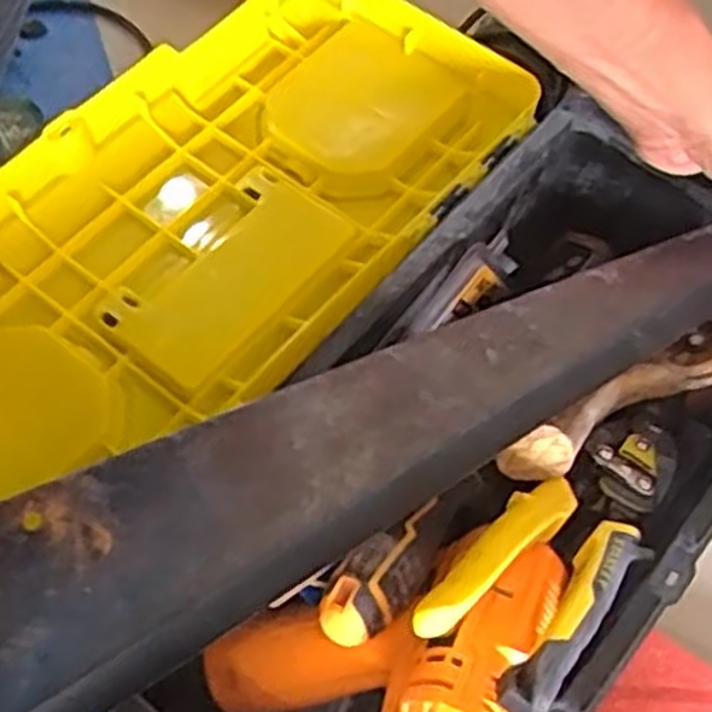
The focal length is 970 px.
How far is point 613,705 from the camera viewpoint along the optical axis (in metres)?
0.517

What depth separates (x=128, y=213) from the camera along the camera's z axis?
1.859ft

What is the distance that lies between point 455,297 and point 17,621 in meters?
0.256

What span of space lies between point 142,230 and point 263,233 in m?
0.070

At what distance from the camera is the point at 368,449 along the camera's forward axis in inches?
16.61

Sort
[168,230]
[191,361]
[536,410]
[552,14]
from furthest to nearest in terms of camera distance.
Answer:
[168,230], [191,361], [536,410], [552,14]

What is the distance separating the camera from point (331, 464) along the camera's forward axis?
0.418m

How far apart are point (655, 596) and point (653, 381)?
4.43 inches

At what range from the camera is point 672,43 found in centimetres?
40.2

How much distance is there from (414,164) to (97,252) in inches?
7.68

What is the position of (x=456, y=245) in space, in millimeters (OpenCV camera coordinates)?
(51, -56, 490)

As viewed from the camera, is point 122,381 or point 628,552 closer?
point 628,552

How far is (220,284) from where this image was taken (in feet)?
1.787

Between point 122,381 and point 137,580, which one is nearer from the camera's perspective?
point 137,580

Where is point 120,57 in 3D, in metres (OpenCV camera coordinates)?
(-0.177, -0.225, 0.739)

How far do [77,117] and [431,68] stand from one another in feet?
0.691

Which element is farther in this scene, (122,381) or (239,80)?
(239,80)

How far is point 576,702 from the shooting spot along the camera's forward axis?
39.0cm

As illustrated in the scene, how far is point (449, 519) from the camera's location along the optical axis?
453mm

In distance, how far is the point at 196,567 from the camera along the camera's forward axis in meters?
0.400

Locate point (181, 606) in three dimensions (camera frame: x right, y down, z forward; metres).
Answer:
(-0.070, 0.101, 0.394)

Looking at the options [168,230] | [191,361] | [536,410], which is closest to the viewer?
[536,410]

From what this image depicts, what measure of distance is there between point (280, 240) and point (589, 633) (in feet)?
0.915
